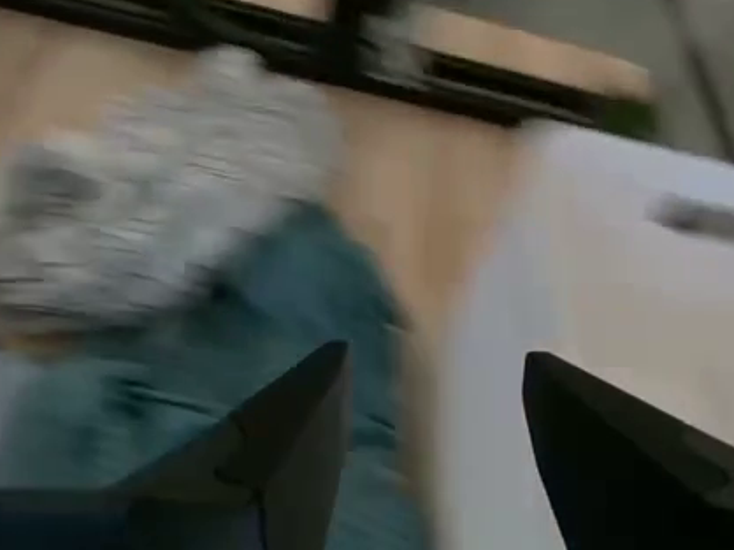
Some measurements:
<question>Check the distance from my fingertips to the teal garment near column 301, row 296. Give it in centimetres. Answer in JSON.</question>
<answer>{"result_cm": 26.2}</answer>
